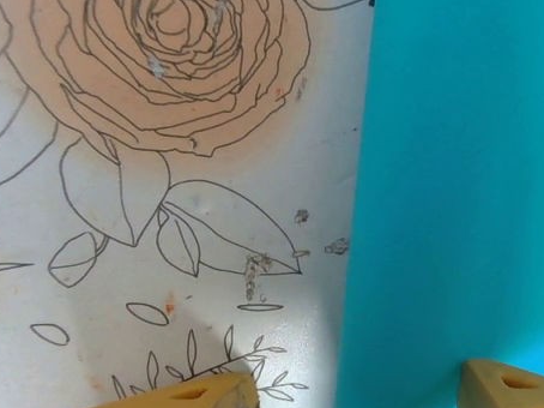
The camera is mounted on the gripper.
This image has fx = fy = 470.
Query: In a straight line, how far is the paper at (163,83) from the fingertips?
A: 25.1 centimeters
B: 49.3 centimeters
C: 6.5 centimeters
D: 12.8 centimeters
Result: C
